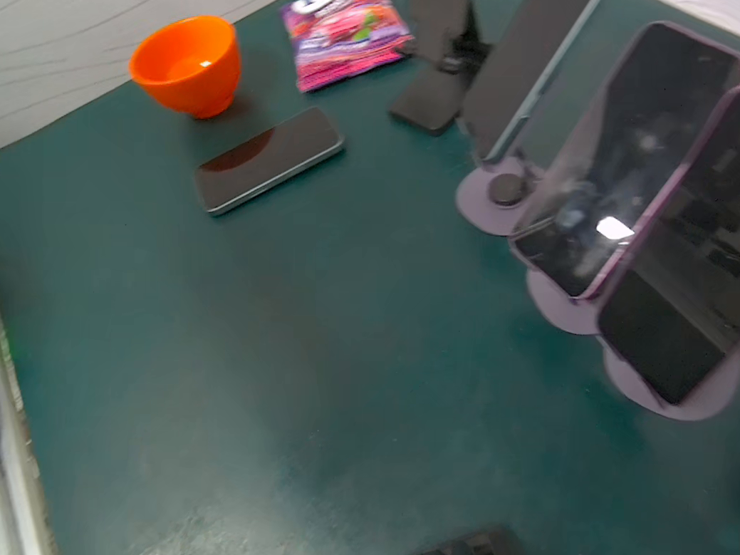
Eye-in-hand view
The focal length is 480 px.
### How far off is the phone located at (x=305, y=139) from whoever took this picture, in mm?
About 481 mm from the camera.

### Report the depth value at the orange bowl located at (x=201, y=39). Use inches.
Around 20.8 in.

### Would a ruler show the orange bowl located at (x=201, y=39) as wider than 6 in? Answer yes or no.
No.

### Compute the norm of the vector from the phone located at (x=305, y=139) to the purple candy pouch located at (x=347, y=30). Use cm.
About 14.8 cm apart.

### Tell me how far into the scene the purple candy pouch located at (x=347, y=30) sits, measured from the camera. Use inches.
The depth is 21.0 in.

